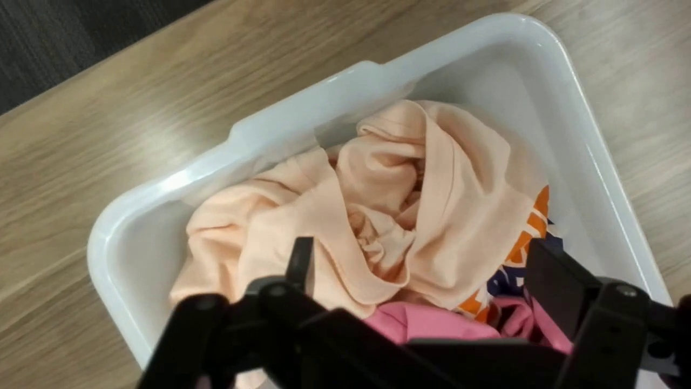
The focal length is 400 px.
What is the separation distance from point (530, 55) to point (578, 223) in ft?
0.349

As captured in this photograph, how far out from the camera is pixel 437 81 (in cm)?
21.6

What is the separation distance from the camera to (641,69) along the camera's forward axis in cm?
30.2

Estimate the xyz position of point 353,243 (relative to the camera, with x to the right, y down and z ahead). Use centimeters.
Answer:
(0.4, 2.5, 21.6)

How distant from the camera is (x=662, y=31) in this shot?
300mm

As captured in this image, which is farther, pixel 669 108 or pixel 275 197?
pixel 669 108

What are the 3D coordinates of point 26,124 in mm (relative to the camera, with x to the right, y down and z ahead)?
(-224, -51, 277)

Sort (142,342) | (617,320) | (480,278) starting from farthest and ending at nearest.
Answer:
1. (480,278)
2. (142,342)
3. (617,320)

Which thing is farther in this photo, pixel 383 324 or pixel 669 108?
pixel 669 108

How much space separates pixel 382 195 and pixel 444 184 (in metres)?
0.035

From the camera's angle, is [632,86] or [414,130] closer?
[414,130]

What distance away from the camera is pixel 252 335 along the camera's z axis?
0.365 feet

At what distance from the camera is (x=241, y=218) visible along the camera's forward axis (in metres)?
0.226

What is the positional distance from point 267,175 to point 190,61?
0.400 feet

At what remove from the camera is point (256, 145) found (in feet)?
0.609

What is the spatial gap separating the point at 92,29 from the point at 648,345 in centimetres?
128.7

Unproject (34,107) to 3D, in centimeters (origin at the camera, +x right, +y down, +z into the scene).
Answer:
(-21.7, -6.2, 27.6)

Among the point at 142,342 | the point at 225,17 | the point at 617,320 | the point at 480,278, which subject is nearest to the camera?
the point at 617,320

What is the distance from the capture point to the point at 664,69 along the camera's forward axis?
0.991ft

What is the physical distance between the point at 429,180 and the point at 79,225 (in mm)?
253

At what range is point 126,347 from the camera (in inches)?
11.89

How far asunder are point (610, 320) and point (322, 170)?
15.7 centimetres

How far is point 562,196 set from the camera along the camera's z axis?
242 mm
